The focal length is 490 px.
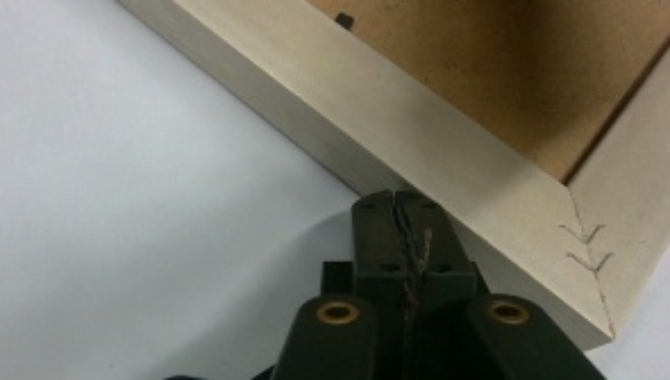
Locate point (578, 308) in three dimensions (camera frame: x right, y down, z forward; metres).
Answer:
(0.058, 0.028, 0.114)

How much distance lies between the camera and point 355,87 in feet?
0.48

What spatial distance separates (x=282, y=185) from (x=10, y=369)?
0.277 feet

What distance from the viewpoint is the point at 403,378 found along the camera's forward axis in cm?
7.9

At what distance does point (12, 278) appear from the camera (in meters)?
0.13

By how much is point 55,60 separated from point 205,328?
103 mm

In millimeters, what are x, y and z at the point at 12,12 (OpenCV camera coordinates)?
(-108, -59, 171)

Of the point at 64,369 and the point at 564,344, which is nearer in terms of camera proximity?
the point at 564,344

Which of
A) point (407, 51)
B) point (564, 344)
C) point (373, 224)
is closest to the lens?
point (564, 344)

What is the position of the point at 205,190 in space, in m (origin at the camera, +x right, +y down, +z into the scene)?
(-0.038, 0.000, 0.147)

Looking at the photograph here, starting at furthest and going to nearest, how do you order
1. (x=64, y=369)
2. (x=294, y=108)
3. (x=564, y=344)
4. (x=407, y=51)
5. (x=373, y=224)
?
1. (x=407, y=51)
2. (x=294, y=108)
3. (x=64, y=369)
4. (x=373, y=224)
5. (x=564, y=344)

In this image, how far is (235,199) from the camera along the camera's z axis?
0.15m

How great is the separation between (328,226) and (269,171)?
25mm

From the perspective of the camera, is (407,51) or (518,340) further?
(407,51)

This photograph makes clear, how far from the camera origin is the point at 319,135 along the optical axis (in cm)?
14.7

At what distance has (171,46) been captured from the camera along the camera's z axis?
0.562 ft

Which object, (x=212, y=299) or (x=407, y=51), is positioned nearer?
(x=212, y=299)

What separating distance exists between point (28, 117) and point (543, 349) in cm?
15.8

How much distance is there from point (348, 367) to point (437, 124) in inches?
3.63

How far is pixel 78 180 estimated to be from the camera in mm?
146

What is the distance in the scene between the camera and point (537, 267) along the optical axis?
0.379ft

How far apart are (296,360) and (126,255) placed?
0.298ft

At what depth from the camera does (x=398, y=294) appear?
77mm
